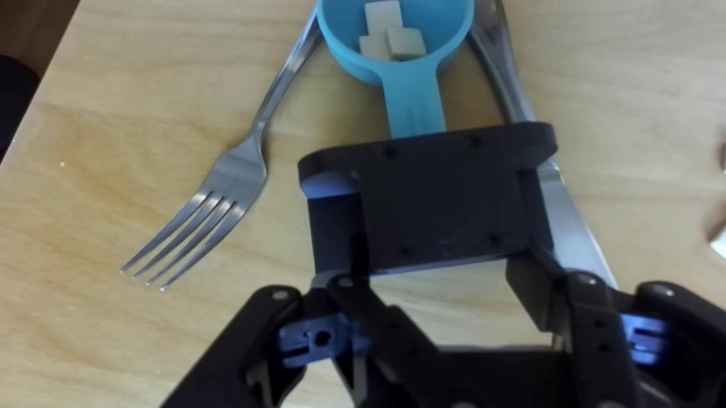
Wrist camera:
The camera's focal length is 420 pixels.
From the camera, how far is the spot at pixel 132,83?
A: 31.9 cm
B: 68.3 cm
C: 21.8 cm
D: 46.6 cm

C: 21.8 cm

Need to know if the spot at pixel 58,353 is further from the camera than the spot at pixel 174,28.
A: Yes
B: No

B: No

For my depth test, please say which of the blue spoon @ 403,70 and the spot at pixel 533,66 is the farther object.
A: the spot at pixel 533,66
B: the blue spoon @ 403,70

A: the spot at pixel 533,66

Find the distance between the spot at pixel 668,85 and the camera.
A: 31.9 cm
B: 49.7 cm
C: 20.5 cm

C: 20.5 cm

Give me the depth of the spot at pixel 408,389.
A: 4.5 cm
B: 12.5 cm
C: 7.5 cm
D: 21.0 cm

C: 7.5 cm

Roughly how far is the spot at pixel 533,66 from the blue spoon @ 403,70 in the actual scene?
A: 16.0 cm
B: 30.8 cm
C: 8.3 cm
D: 4.3 cm

C: 8.3 cm

What's the z-distance of the spot at pixel 689,173 from the camera?
A: 18.9 cm
B: 29.0 cm
C: 44.4 cm

A: 18.9 cm

